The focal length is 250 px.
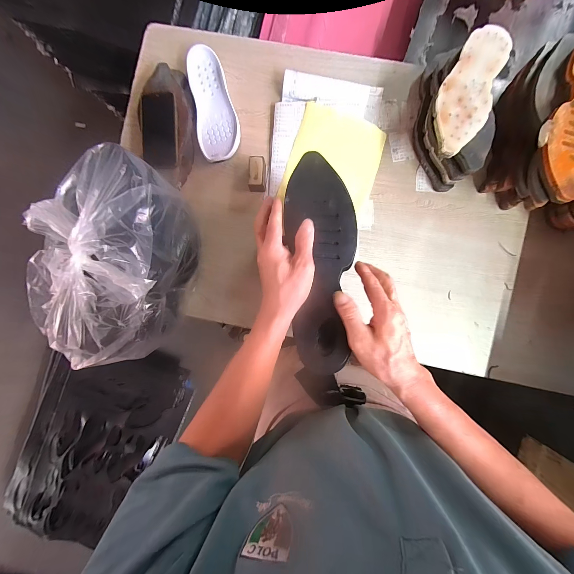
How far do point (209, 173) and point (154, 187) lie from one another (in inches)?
9.79

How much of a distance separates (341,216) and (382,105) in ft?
1.43

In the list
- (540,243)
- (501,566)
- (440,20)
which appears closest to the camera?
(501,566)

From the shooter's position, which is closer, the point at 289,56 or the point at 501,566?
the point at 501,566

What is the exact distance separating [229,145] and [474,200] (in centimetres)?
57.5

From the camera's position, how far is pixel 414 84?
595 mm

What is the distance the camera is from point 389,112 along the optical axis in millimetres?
592

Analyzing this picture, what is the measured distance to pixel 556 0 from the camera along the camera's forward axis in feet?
2.94

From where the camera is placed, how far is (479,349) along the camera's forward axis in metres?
0.56

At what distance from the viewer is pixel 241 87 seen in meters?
0.61

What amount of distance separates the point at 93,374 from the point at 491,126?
157.7 centimetres

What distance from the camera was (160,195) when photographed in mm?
385

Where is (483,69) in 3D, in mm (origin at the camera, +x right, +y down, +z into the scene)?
(366, -404, 468)

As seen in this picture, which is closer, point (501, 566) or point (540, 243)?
point (501, 566)

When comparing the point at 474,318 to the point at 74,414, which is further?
the point at 74,414

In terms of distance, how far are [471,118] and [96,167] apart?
2.085 ft

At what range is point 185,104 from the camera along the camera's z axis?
56.0 cm

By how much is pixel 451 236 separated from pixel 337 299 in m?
0.43

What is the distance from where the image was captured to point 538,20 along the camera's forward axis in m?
0.89

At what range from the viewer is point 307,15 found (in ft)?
3.68

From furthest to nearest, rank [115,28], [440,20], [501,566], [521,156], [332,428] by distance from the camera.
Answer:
1. [440,20]
2. [115,28]
3. [521,156]
4. [332,428]
5. [501,566]

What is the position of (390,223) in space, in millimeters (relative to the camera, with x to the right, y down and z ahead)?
(238, -147, 581)

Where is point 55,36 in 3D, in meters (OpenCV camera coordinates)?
(-0.775, -0.838, 0.844)
